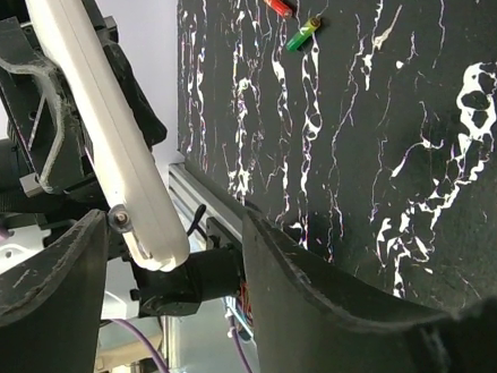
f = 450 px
How much more must the gripper move forward for its fingers to be level with the green battery seen at (306, 31)?
1. 25.6 cm 2. 8.9 cm 3. 15.1 cm
1
The red battery seen at (283, 10) — how far ahead of the fingertips along the approach axis?
1. 29.8 cm 2. 62.9 cm
1
side-to-side offset of the green battery seen at (306, 31) from fingertips
1. right by 11.0 cm 2. left by 11.0 cm
1
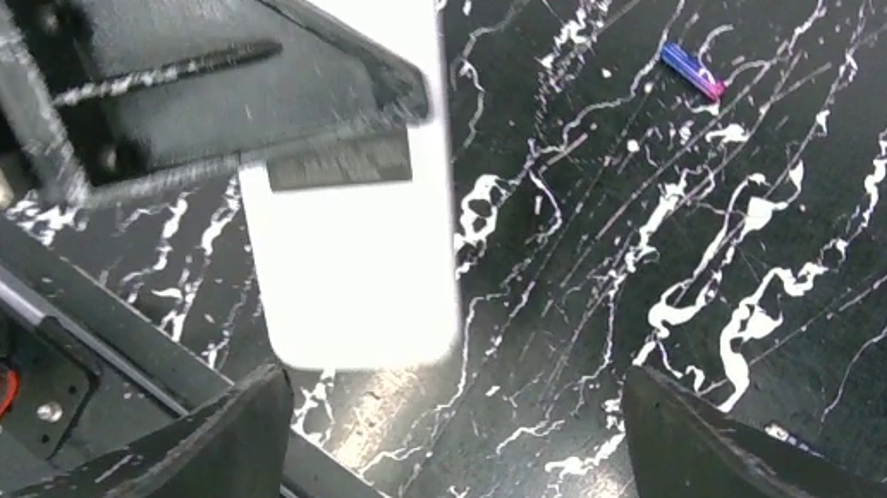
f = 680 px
How much more must the gripper move forward for its fingers to be level with the tiny screw seen at (50, 411)?
1. 1.7 cm 2. 16.1 cm 3. 3.6 cm 4. 7.6 cm
2
side-to-side offset of the tiny screw seen at (50, 411) from fingertips
1. right by 29.1 cm 2. left by 29.1 cm
2
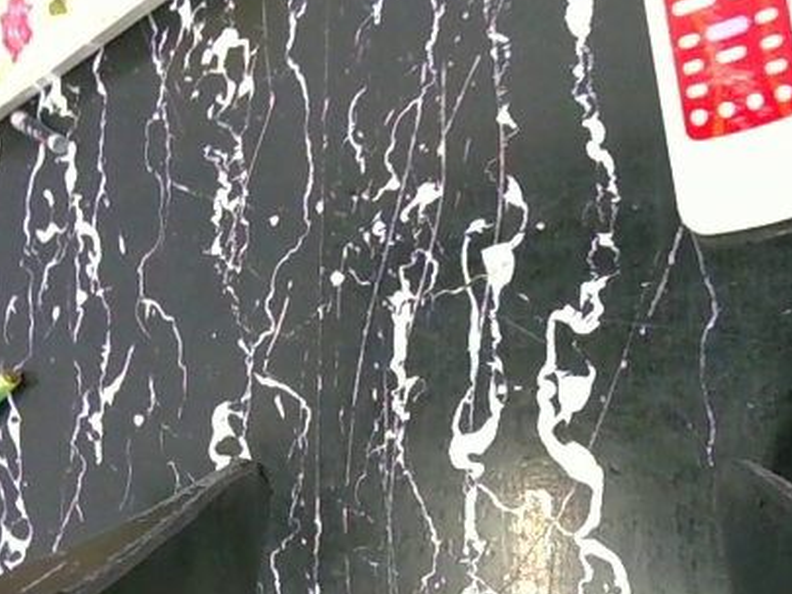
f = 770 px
How much more must the gripper move forward for its fingers to be level with the green battery?
1. 9.9 cm 2. 19.2 cm 3. 37.5 cm
2
side-to-side offset of the green battery from fingertips
1. right by 27.8 cm 2. left by 27.8 cm
2
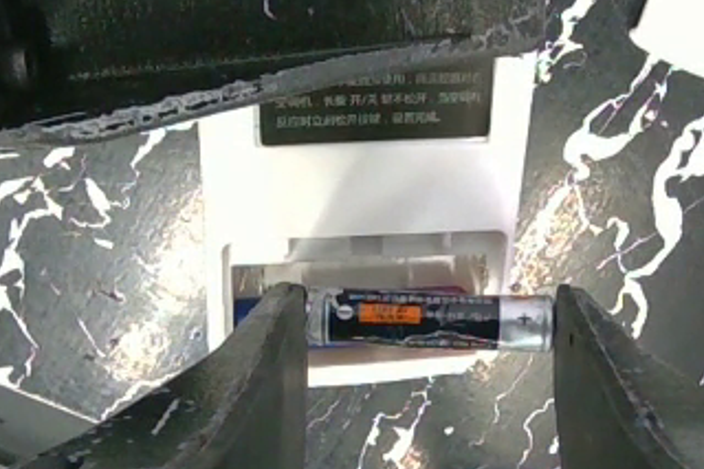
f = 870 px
side-to-side offset of the orange label from fingertips
left by 1.1 cm
